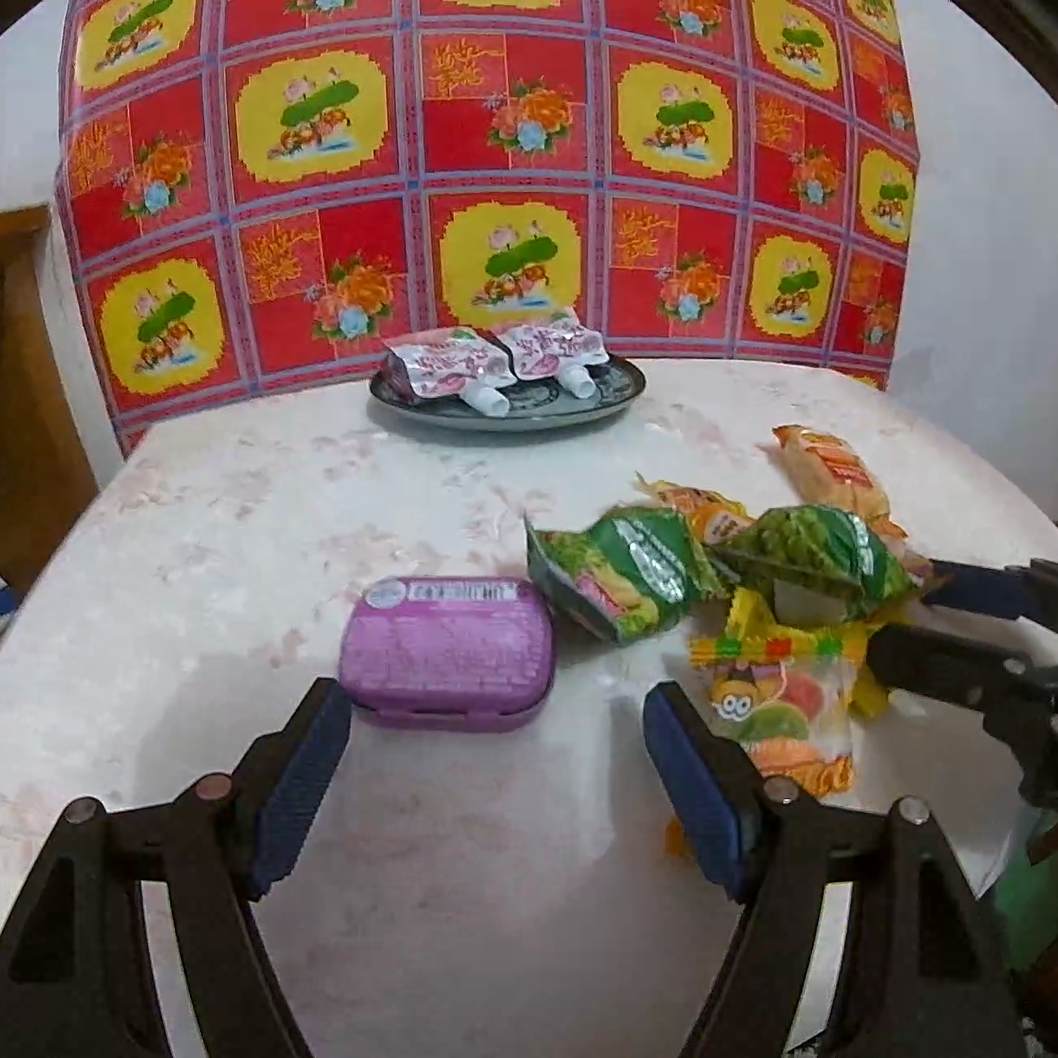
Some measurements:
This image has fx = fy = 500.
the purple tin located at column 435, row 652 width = 57 mm
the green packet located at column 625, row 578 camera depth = 127 mm
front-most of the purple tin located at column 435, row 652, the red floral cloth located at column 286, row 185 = the purple tin
